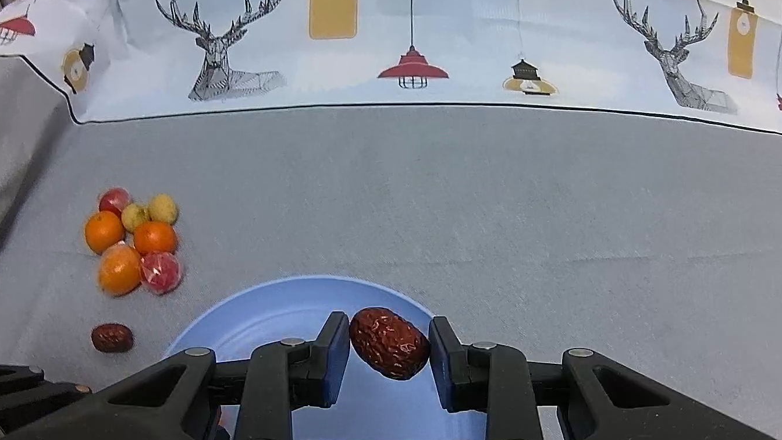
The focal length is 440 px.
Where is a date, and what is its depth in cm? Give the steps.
Location: (389, 343)
Edges: (371, 369), (403, 317)
Apparent size = √((403 − 371)² + (369 − 317)²) = 61 px
Actual size ≈ 2.0 cm
Distance from the camera = focal length × actual size / apparent size = 440 × 2.0 / 61 = 14.4 cm
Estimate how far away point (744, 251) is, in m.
0.300
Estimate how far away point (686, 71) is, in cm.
48.6
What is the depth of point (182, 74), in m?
0.506
